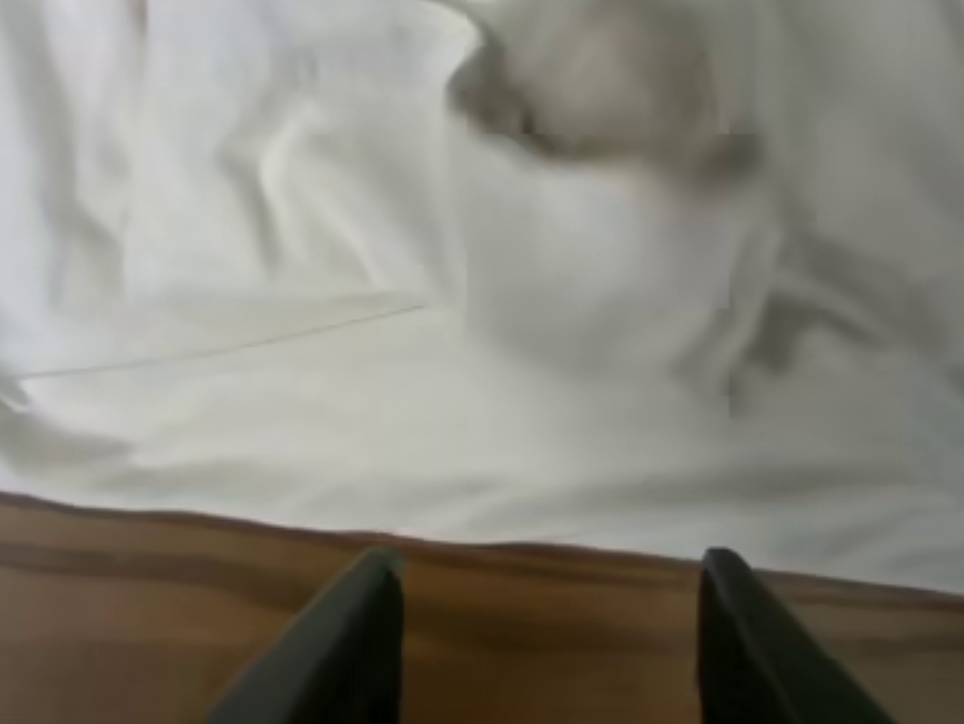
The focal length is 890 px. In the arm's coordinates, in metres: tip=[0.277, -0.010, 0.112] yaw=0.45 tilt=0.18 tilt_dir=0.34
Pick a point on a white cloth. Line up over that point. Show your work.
White cloth: pixel (121, 260)
Where the gripper would land: (455, 176)
Gap right in the image ≈ -0.077 m
Gap up in the image ≈ -0.016 m
Image right, in the arm's axes = (cos(yaw), sin(yaw)) = (cos(0.45), sin(0.45)) = (0.900, 0.435)
Image up, in the arm's axes = (-sin(yaw), cos(yaw)) = (-0.435, 0.900)
Move = gap right × image right + gap up × image up = -0.077 × (0.900, 0.435) + (-0.016) × (-0.435, 0.900) = (-0.062, -0.048) m
Goal = tip + move = (0.277, -0.010) + (-0.062, -0.048) = (0.215, -0.058) m
Length of the move = √((-0.062)² + (-0.048)²) = 0.078 m
Lined up to begin with (within 0.02 m)? 0.078 ≥ 0.02, so no
